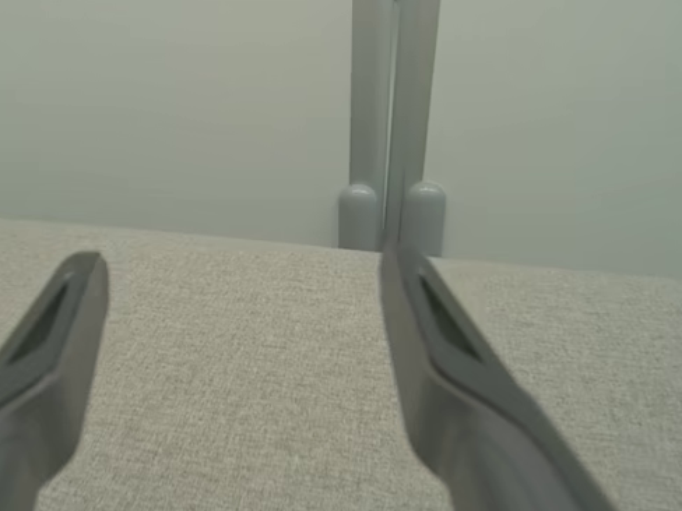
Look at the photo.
What distance is point (130, 191) from the camera at, in metres?
0.69 m
Is distance camera to point (636, 321) smaller than 0.1 m?
No
What is the depth value of point (77, 362), in metres?
0.09 m
In this image, which is closer: point (362, 31) or point (443, 425)?
Point (443, 425)
0.34 m — is point (661, 34) closer than that to the camera?
No
Camera distance of point (207, 240), in metres?
0.37 m
